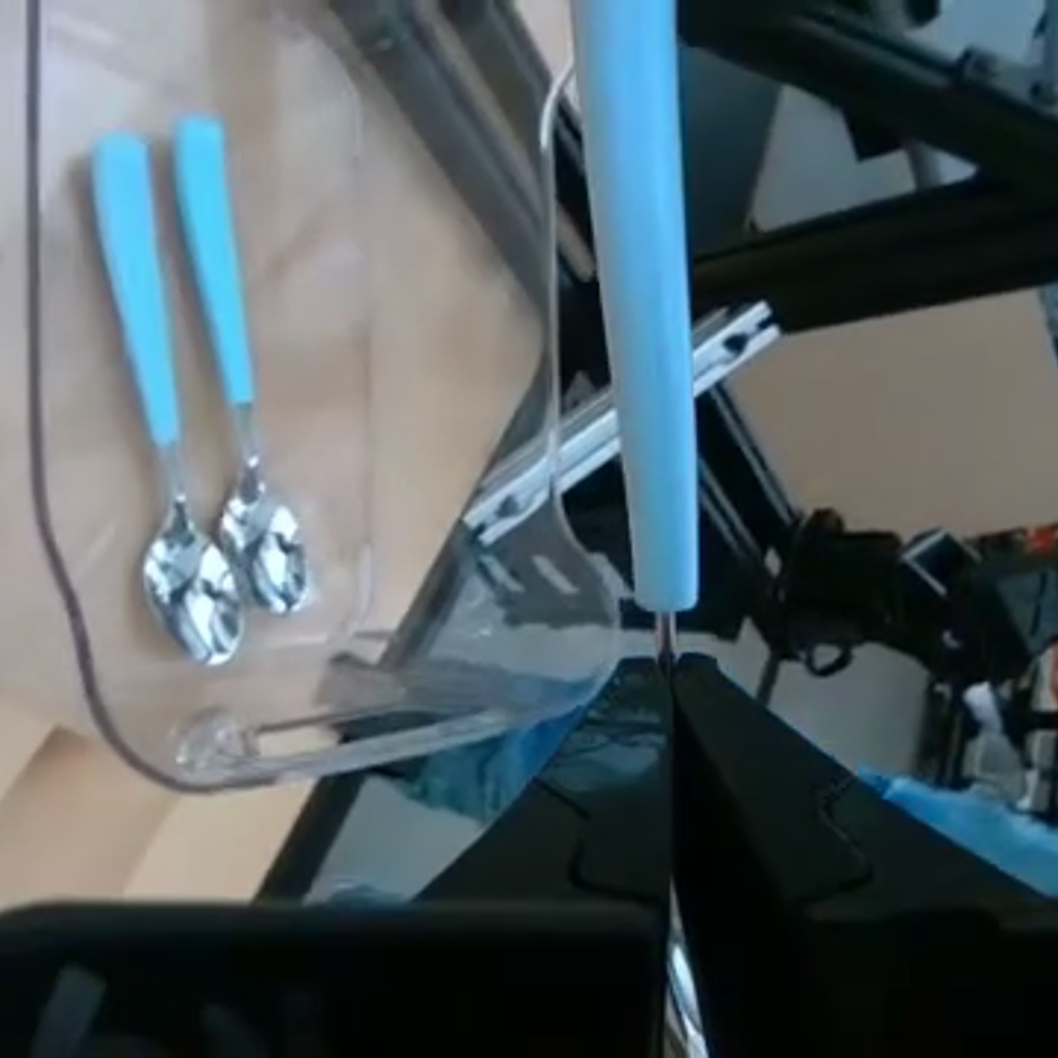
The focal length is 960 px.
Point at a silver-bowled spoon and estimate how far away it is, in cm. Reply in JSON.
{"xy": [189, 586], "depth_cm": 28.8}
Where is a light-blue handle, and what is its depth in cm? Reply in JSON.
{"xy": [195, 133], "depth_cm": 29.8}
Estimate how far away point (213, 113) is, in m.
0.315
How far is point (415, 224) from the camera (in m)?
0.388
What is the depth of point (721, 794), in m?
0.073
